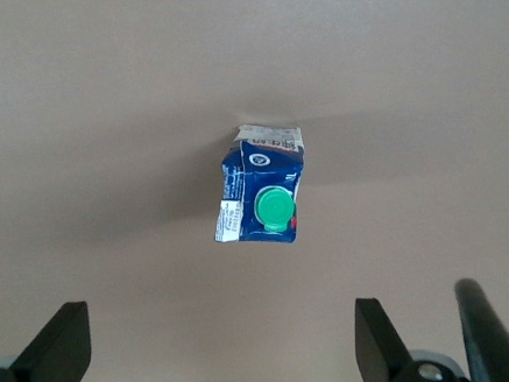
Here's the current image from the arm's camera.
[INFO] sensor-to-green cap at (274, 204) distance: 36.6 cm
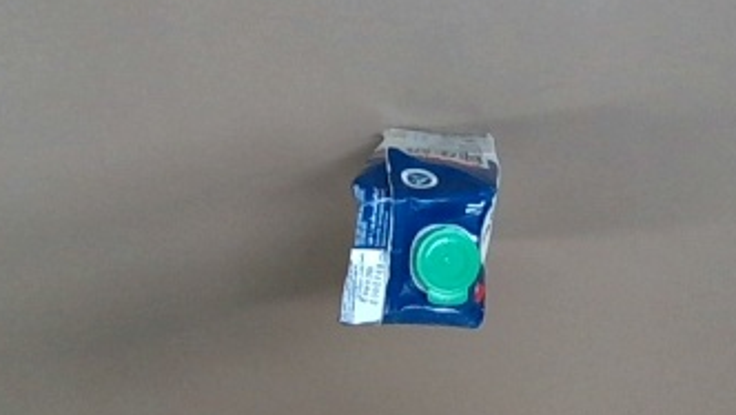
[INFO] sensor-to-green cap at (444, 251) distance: 39.4 cm
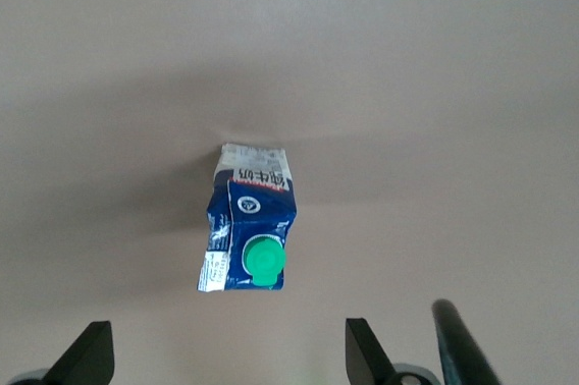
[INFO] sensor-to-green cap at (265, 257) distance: 29.1 cm
